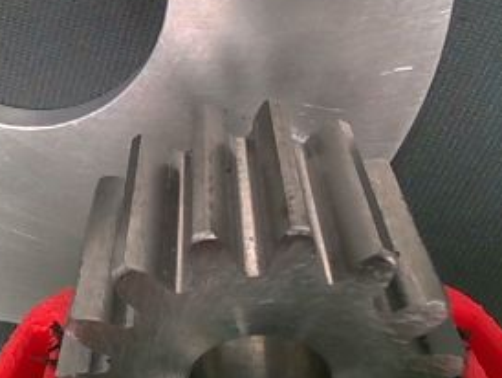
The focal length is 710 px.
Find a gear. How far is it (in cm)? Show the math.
Location: (261, 329)
Endpoints: (81, 266), (461, 347)
Size in the image = sqrt((461 - 81)^2 + (347 - 266)^2) = 389 px
Physical size: about 4.1 cm
Depth = focal length * physical size / size in the image = 710 * 4.1 / 389 = 7.5 cm
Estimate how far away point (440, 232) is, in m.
0.129
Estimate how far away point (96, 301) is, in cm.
7.1
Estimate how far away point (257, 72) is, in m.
0.111
